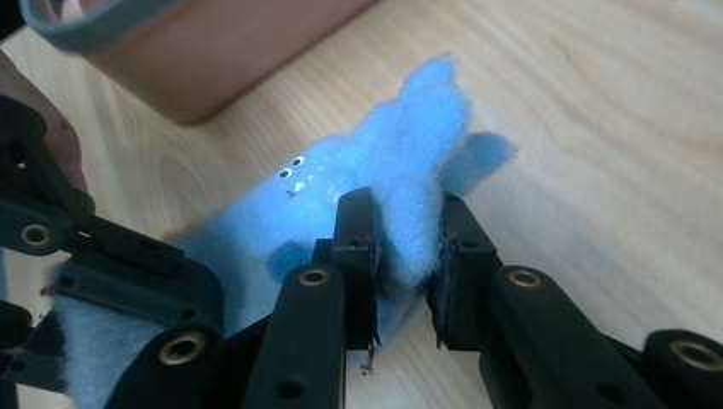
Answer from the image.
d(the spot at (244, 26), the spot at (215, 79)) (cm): 3.7
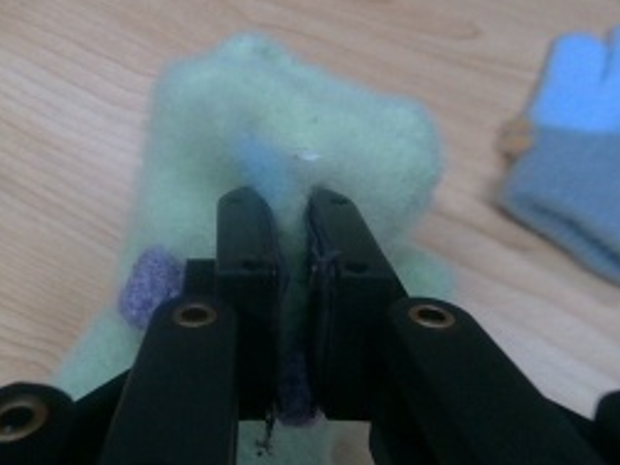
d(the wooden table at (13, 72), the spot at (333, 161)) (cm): 16.0
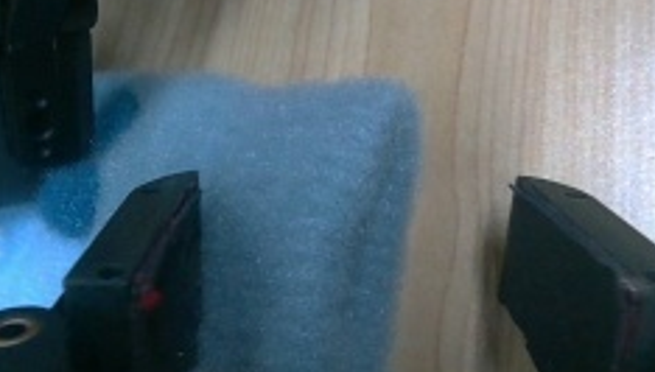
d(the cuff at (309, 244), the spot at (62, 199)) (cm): 4.5
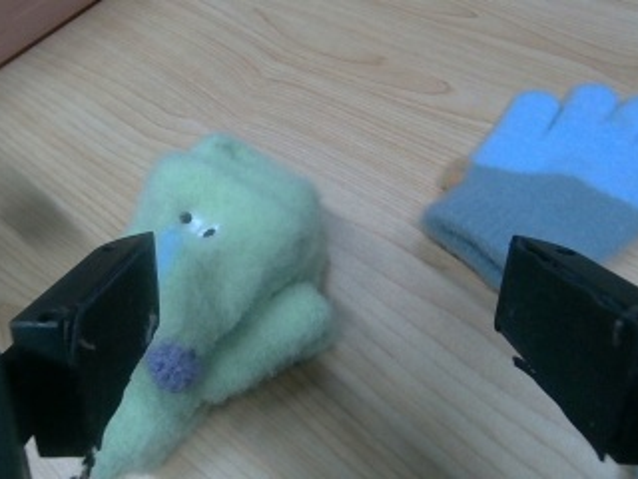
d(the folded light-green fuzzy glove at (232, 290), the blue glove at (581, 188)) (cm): 14.4
